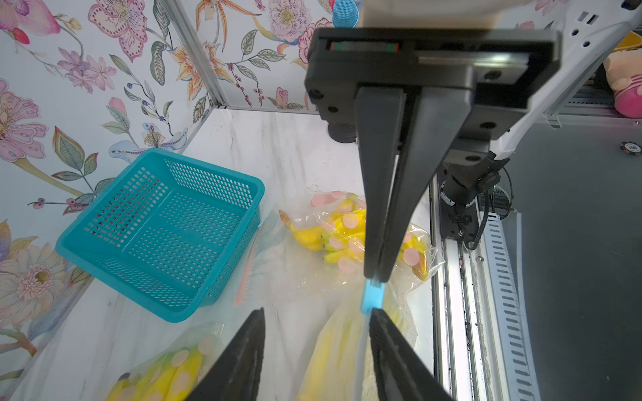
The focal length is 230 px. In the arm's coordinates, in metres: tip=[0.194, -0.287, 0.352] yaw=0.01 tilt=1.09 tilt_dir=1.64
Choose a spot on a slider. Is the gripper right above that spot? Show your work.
Slider: pixel (371, 296)
Where the gripper would land: (343, 355)
Gap right in the image ≈ 0.024 m
Gap up in the image ≈ 0.009 m
Image right, in the arm's axes = (cos(yaw), sin(yaw)) = (cos(0.01), sin(0.01)) = (1.000, 0.010)
Image up, in the arm's axes = (-sin(yaw), cos(yaw)) = (-0.010, 1.000)
Move = gap right × image right + gap up × image up = 0.024 × (1.000, 0.010) + 0.009 × (-0.010, 1.000) = (0.024, 0.009) m
Goal = tip + move = (0.194, -0.287) + (0.024, 0.009) = (0.218, -0.278) m
Distance to move = √(0.024² + 0.009²) = 0.026 m
Lined up (within 0.02 m)? 0.026 ≥ 0.02, so no
